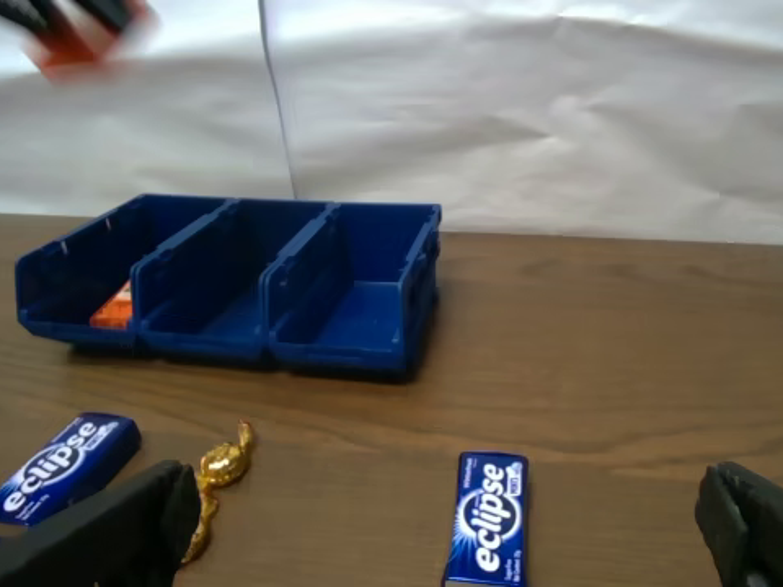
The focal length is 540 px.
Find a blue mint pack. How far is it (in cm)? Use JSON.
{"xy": [488, 538], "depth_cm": 25.1}
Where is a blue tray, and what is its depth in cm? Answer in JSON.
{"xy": [289, 282], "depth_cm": 39.3}
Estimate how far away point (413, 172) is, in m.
0.60
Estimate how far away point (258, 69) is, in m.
0.56
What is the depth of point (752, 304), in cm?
48.2
